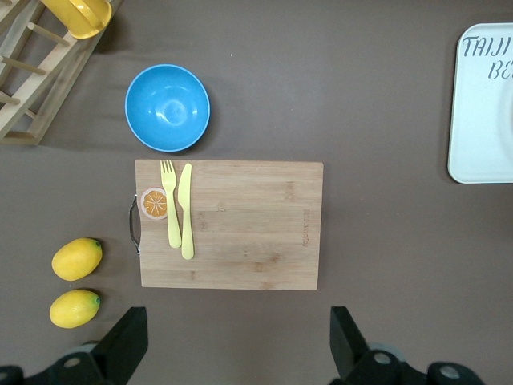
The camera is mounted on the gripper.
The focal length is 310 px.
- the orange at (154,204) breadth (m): 0.05
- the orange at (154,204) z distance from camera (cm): 55
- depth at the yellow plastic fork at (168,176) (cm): 54
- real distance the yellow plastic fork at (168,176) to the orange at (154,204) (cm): 6
